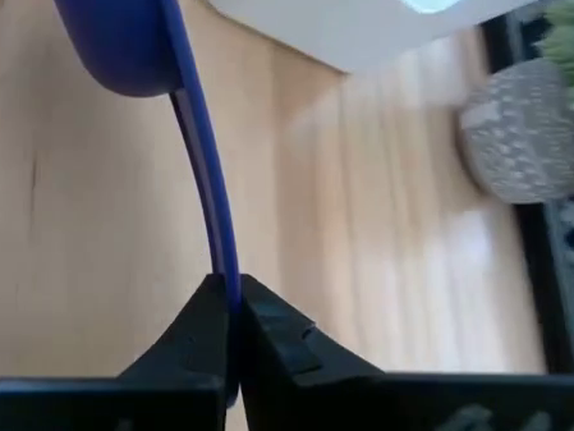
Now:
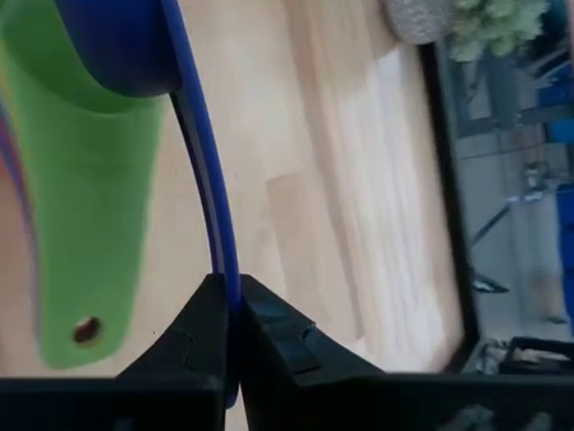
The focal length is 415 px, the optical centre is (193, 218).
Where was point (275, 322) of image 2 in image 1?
on the gripper
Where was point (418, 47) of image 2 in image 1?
[516, 211]
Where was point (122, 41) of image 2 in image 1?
on the gripper
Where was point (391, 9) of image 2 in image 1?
[473, 145]
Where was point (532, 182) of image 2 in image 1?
out of view
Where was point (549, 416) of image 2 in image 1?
on the gripper
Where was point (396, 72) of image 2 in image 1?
[478, 235]
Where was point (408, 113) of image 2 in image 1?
[497, 302]
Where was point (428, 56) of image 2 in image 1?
[533, 226]
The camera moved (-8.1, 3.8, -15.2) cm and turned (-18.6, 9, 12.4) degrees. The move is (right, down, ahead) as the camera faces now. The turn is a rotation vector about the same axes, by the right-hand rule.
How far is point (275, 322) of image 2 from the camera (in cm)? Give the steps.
Match in image 1: it moves with the camera, so can't triangulate
Depth: about 7.6 cm
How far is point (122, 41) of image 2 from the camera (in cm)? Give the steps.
Match in image 1: it moves with the camera, so can't triangulate
Depth: about 8.0 cm
